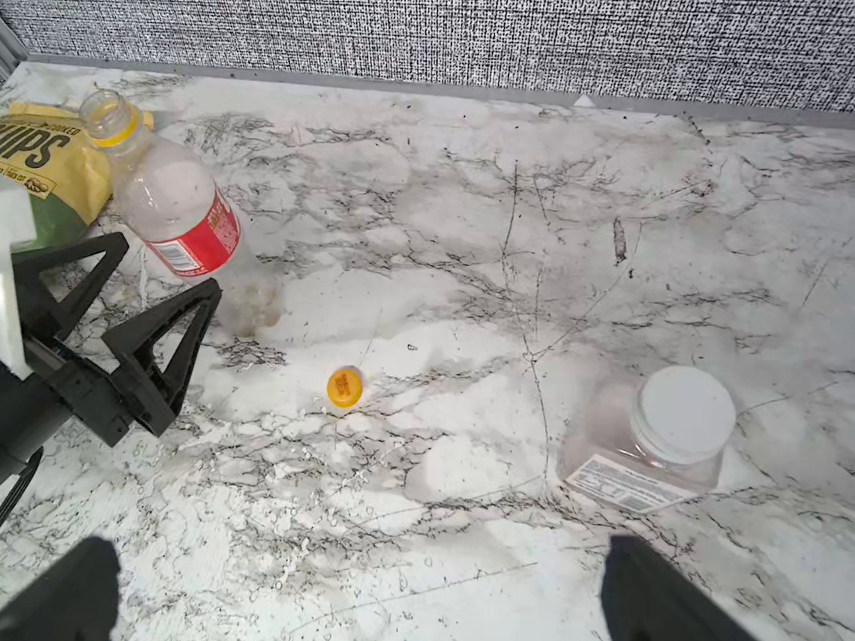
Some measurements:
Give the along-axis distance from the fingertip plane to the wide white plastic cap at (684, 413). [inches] 4.8 in
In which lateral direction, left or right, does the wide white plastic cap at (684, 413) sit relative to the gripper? Right
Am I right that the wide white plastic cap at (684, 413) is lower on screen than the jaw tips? No
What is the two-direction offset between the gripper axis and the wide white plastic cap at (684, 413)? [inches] Right: 5.7 in / down: 2.6 in
